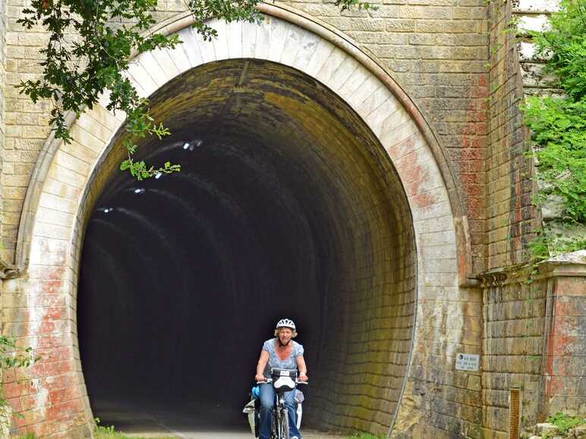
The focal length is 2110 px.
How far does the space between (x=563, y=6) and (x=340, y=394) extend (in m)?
8.99

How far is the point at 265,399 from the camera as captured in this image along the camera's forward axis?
64.9 feet

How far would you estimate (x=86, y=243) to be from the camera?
6700 centimetres

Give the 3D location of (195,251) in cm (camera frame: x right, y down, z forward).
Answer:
(-246, 80, 5319)

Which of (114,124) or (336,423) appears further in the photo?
(336,423)

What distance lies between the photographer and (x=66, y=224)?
86.6 feet

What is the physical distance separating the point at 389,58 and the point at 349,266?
691cm

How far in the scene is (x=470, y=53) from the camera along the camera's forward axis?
29062 millimetres

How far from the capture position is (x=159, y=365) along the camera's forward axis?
63062 mm

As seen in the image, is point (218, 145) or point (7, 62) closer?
point (7, 62)

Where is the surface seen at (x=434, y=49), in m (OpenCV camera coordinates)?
(1.95, -2.34, 29.00)

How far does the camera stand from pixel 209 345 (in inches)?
2073

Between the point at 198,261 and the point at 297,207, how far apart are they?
15.3m

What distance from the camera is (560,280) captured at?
2222cm

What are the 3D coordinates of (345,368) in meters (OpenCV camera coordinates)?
(0.85, 2.40, 34.03)

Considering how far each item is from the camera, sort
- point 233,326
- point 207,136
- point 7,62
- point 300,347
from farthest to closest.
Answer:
point 233,326 → point 207,136 → point 7,62 → point 300,347

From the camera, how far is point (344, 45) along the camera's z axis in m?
28.4

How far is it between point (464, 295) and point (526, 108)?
3.48 meters

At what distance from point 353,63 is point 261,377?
31.3 ft

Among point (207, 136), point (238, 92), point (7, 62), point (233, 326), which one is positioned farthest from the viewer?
point (233, 326)

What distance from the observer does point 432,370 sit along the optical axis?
2753cm

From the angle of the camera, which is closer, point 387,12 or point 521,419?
point 521,419

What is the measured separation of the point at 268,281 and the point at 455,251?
16.1 metres
